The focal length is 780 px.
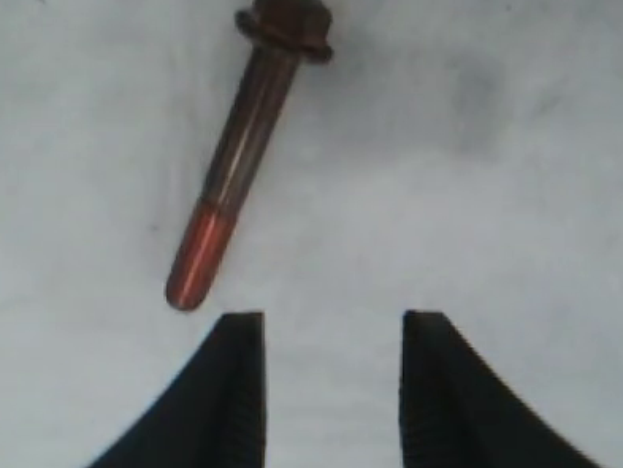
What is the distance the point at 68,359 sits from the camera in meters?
0.193

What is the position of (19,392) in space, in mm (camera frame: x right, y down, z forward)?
(-71, 38, 198)

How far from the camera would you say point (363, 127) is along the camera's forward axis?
6.56 inches

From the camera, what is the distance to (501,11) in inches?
6.11

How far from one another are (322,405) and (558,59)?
9.8 cm

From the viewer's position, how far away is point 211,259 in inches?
6.79

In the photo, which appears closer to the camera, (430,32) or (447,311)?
(430,32)

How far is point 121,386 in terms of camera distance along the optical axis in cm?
19.6

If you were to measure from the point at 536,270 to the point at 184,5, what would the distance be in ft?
0.317

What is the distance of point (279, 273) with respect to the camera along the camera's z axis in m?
0.181

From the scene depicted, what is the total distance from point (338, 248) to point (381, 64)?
4.3cm

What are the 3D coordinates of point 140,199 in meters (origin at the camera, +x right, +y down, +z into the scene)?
(-0.038, -0.008, 0.176)

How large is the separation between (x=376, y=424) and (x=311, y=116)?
0.259 ft

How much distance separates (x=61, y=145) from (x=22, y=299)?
0.131 feet

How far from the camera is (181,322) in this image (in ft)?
0.616

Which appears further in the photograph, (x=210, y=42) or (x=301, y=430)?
(x=301, y=430)

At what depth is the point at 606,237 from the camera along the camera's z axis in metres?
0.174

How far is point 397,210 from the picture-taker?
17.4 centimetres

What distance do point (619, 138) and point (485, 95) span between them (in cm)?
3.0

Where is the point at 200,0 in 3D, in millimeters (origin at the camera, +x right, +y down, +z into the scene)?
(-23, -48, 157)
